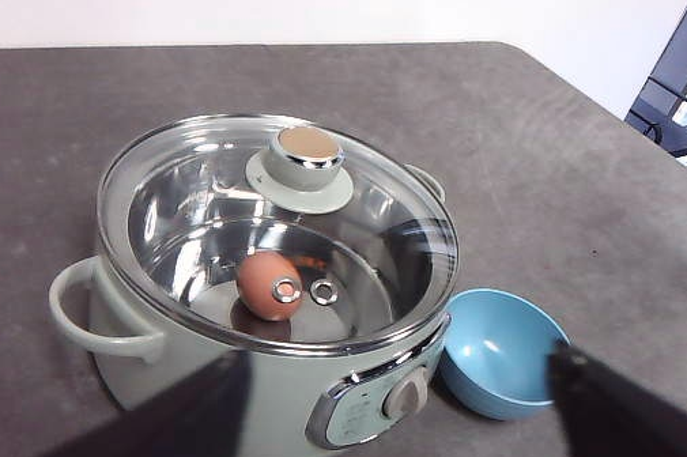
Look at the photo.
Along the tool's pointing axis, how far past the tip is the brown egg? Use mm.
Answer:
298 millimeters
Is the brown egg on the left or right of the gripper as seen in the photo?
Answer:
left
